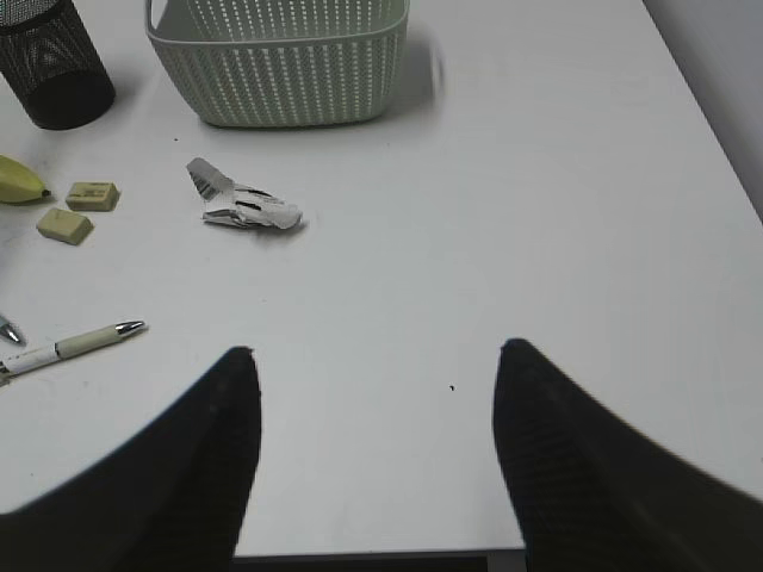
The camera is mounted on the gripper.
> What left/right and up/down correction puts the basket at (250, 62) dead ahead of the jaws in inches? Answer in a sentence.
Relative to where the gripper currently aims, the basket at (250, 62) lies 3.5 inches left and 1.1 inches up.
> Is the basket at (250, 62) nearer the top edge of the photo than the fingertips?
Yes.
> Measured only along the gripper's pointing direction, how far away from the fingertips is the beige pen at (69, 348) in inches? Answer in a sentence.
Only counting the approach direction, the beige pen at (69, 348) is forward of the fingertip plane by 9.0 inches.
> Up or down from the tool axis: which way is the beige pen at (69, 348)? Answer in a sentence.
In the gripper's own frame, pointing straight at the beige pen at (69, 348) requires the gripper to move down.
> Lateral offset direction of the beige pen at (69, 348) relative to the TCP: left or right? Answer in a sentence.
With the gripper as reference, the beige pen at (69, 348) sits to the left.
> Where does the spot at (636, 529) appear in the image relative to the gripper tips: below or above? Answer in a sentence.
The spot at (636, 529) appears below the gripper tips in the image.
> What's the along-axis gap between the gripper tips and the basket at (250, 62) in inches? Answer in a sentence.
Projected onto the approach axis, the distance from the fingertips to the basket at (250, 62) comes to 14.7 inches.
